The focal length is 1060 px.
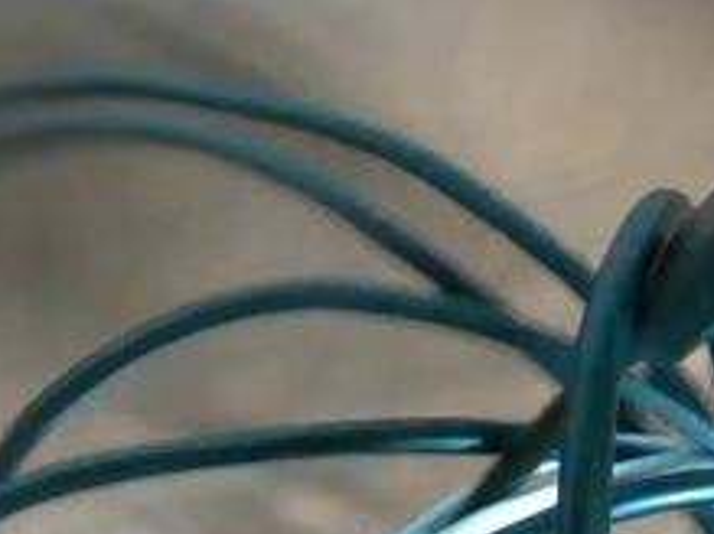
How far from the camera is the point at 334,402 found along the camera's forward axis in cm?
27.2

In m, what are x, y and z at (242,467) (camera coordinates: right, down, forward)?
(-0.026, 0.048, 0.261)

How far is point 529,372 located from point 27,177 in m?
0.13

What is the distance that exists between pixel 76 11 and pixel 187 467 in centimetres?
11.7

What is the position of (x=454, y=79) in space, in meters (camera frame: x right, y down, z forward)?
(0.029, -0.053, 0.307)

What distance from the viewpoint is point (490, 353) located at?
0.29 metres

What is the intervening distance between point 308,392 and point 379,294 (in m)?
0.03

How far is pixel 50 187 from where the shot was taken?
27.2 cm

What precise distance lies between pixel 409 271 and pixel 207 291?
0.05 meters

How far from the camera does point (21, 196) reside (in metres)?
0.27

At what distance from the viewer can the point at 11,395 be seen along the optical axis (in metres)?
0.26

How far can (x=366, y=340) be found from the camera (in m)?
0.28

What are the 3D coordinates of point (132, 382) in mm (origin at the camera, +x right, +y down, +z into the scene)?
(-51, 28, 262)

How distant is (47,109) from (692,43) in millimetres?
190

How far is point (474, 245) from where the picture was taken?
0.29m

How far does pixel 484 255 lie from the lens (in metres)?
0.29

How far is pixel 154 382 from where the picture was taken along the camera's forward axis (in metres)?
0.26
